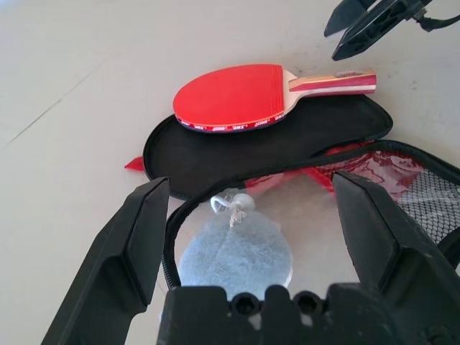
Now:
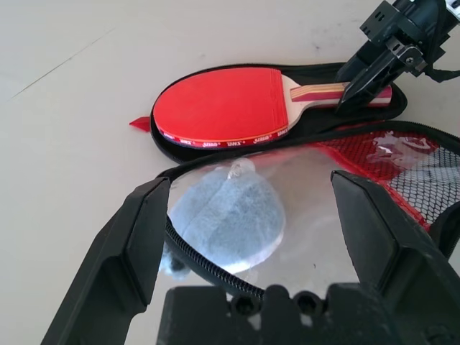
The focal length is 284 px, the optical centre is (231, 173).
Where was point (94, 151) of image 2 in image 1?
[90, 195]
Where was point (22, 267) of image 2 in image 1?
[26, 327]
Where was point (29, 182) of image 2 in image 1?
[26, 234]
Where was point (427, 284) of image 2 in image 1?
on the gripper
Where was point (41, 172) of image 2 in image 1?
[38, 223]
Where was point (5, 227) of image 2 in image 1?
[5, 286]
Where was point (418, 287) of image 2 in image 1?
on the gripper
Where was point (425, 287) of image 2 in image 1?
on the gripper
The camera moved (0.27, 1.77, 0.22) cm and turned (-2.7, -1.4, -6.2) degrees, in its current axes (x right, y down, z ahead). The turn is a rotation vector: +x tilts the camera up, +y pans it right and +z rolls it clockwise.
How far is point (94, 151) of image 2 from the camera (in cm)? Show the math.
Same point in image 1: (90, 195)
Lens distortion: small
Without the rotation = (90, 195) rotated by (2.7, 1.4, 6.2) degrees = (98, 167)
Shift in y = 167 − 151 = 16 px
Pixels from centre = 167 − 173 = -6 px
Depth = (focal length × move down − pixels from centre × move ahead) / shift = (284 × 1.77 − (-6) × 0.22) / 16 = (502.68 − (-1.32)) / 16 = 504 / 16 = 31.5 cm
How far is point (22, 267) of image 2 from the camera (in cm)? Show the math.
Same point in image 1: (26, 327)
Lens distortion: small
Without the rotation = (26, 327) rotated by (2.7, 1.4, 6.2) degrees = (27, 286)
Shift in y = 286 − 267 = 19 px
Pixels from centre = 286 − 173 = 113 px
Depth = (focal length × move down − pixels from centre × move ahead) / shift = (284 × 1.77 − 113 × 0.22) / 19 = (502.68 − 24.86) / 19 = 477.82 / 19 = 25.1 cm
